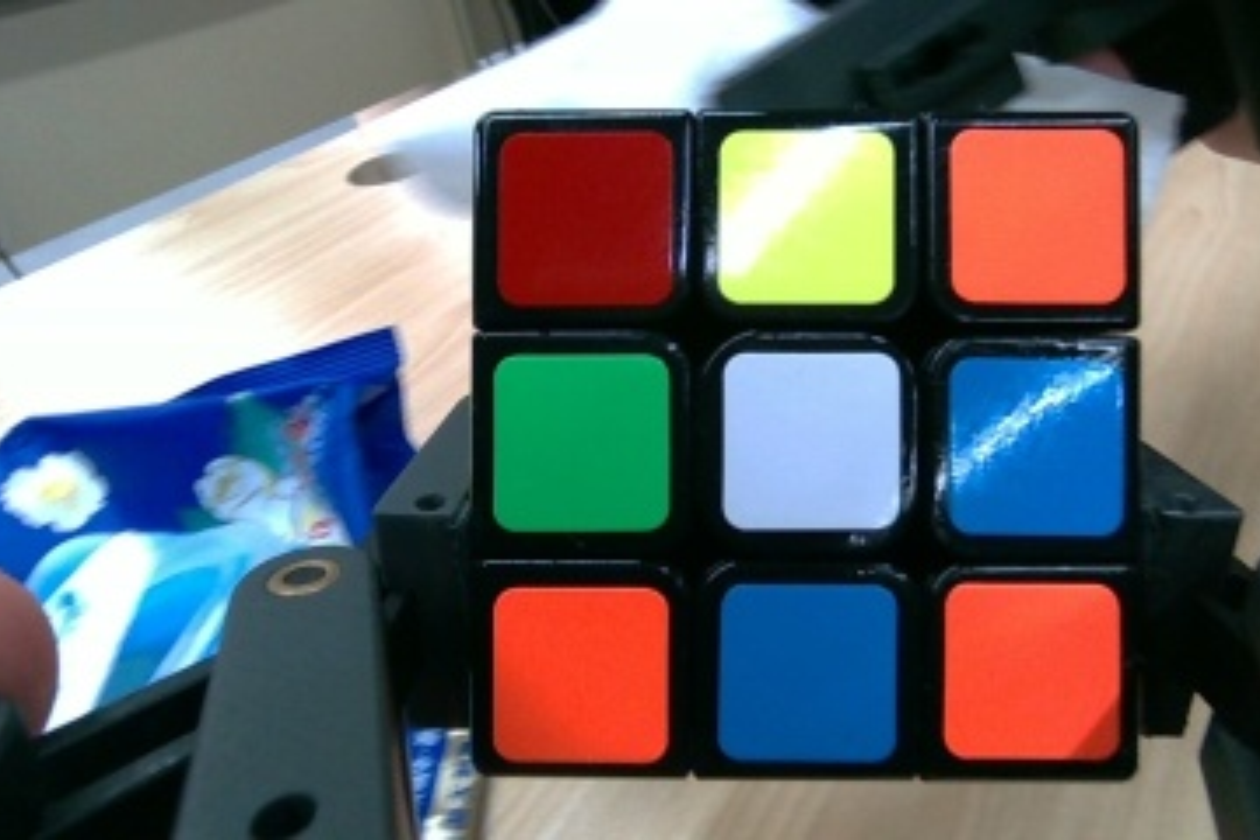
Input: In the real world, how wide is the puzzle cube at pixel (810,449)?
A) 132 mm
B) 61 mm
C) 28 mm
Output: B
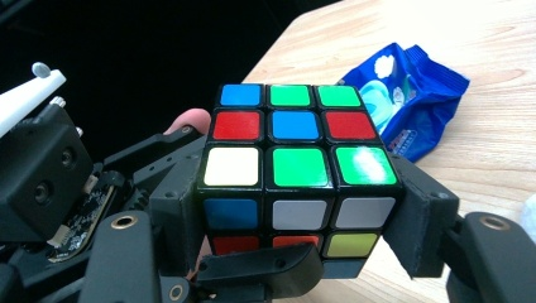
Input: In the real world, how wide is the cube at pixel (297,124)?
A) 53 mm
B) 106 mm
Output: A
